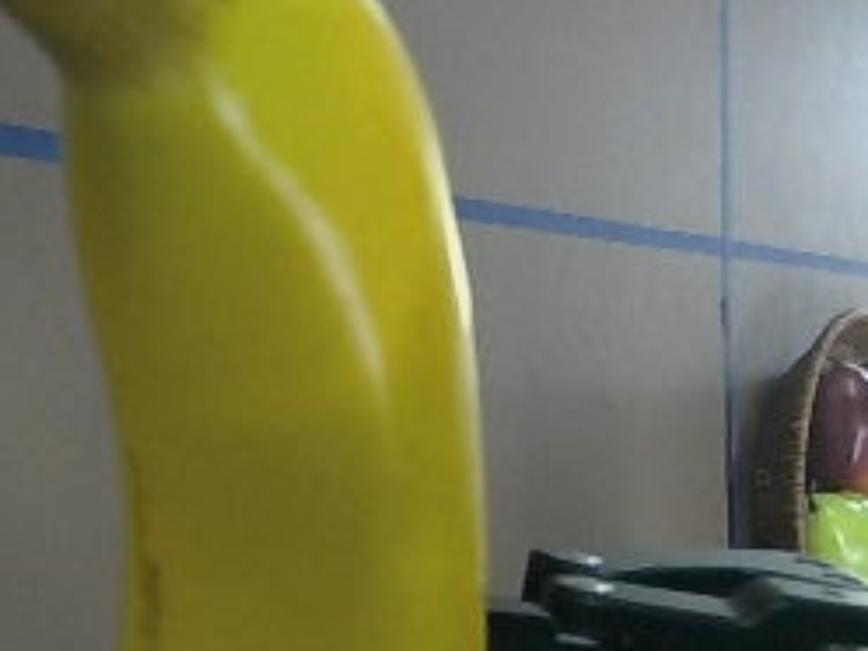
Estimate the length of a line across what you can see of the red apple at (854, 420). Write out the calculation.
Physical size ≈ 7.5 cm
Edge pixels: (854, 365), (854, 488)
Size in the image = 488 - 365 = 123 px
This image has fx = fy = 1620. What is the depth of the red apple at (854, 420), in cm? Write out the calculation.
Distance from the camera = focal length · physical size / size in the image = 1620 · 7.5 / 123 = 98.8 cm
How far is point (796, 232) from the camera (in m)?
1.028
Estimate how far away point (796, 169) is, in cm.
102.7
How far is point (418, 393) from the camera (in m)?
0.155
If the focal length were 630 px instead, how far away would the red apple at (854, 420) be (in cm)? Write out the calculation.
Distance from the camera = focal length · physical size / size in the image = 630 · 7.5 / 123 = 38.4 cm
